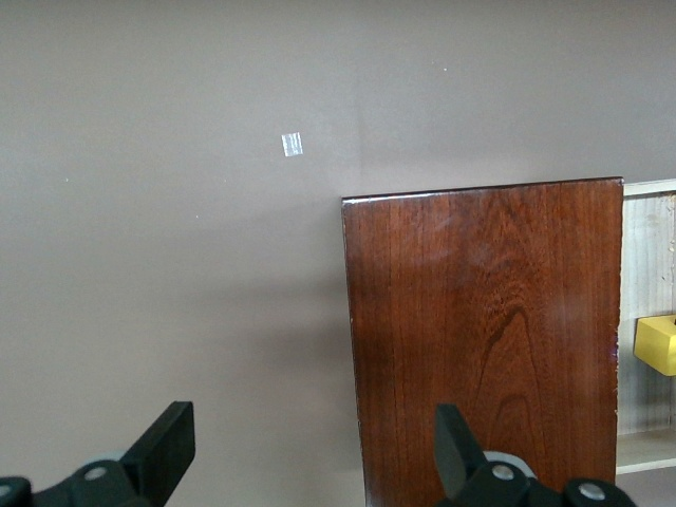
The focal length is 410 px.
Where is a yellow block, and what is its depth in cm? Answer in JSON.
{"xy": [656, 332], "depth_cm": 46.4}
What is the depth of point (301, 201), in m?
0.571
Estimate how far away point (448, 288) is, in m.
0.378
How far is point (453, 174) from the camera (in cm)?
56.9
